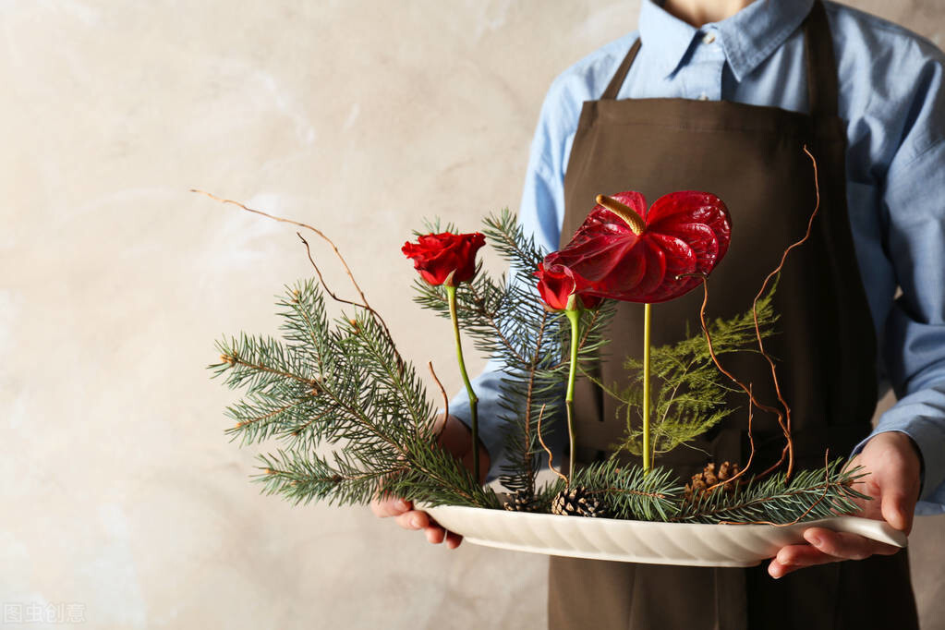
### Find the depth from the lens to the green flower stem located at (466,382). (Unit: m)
It's 0.912 m away.

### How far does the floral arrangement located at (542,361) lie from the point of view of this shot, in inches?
I'd say 37.7 in.

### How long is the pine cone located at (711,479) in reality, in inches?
Somewhere around 1.7 in.

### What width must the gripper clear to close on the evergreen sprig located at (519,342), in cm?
Best guess: 11.4 cm.

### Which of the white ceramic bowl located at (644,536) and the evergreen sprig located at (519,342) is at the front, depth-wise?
the white ceramic bowl

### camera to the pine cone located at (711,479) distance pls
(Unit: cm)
About 88.3 cm.

